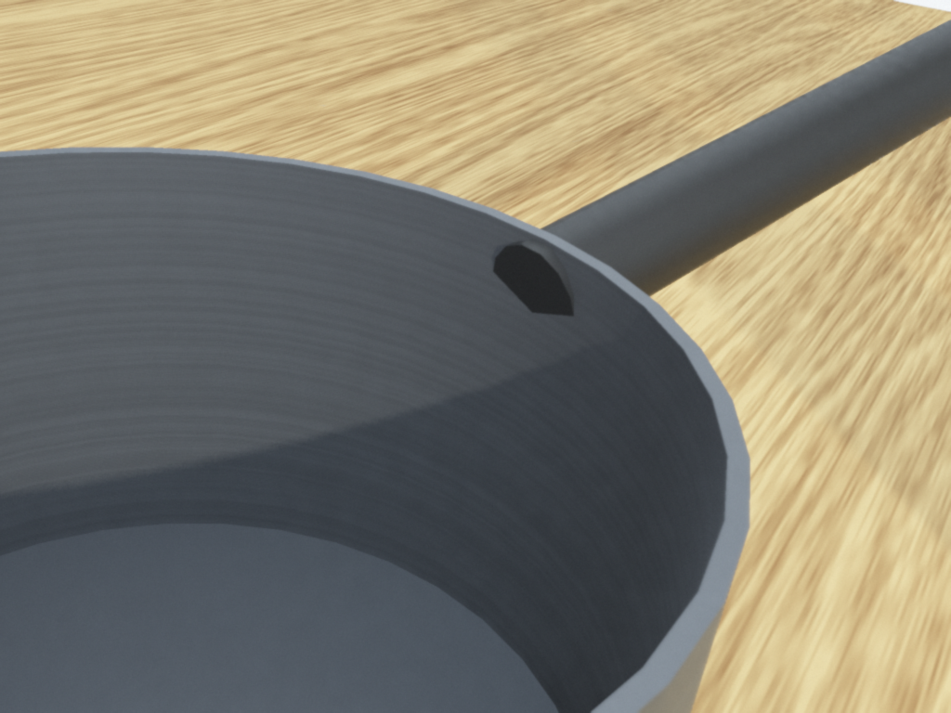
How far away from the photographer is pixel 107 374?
239mm

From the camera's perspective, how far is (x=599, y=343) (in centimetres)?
19.4

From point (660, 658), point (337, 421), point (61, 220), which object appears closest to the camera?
point (660, 658)

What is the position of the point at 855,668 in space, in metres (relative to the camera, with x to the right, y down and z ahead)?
(0.085, 0.070, 0.248)

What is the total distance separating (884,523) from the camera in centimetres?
29.8

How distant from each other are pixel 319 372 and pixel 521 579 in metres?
0.06

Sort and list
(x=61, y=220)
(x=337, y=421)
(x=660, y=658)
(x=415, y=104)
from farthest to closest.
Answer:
1. (x=415, y=104)
2. (x=337, y=421)
3. (x=61, y=220)
4. (x=660, y=658)

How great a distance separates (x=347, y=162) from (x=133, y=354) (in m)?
0.27

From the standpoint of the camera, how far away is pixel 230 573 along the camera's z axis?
24.9 centimetres

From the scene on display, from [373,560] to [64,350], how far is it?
0.08 meters

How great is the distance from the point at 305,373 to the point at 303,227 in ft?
0.11

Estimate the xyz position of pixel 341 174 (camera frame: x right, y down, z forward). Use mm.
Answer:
(-27, -36, 220)

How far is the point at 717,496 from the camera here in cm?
14.6

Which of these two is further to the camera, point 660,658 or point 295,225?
point 295,225

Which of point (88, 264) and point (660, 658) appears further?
point (88, 264)

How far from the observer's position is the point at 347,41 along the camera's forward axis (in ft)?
2.24

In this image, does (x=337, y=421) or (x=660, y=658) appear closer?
(x=660, y=658)

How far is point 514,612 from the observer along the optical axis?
0.23 m

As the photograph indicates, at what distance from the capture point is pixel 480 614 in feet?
0.80

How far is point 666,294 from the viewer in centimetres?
40.9

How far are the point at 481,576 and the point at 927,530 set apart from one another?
13.3cm

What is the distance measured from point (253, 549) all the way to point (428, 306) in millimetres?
76

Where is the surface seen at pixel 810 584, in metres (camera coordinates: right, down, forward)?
(0.082, 0.056, 0.272)
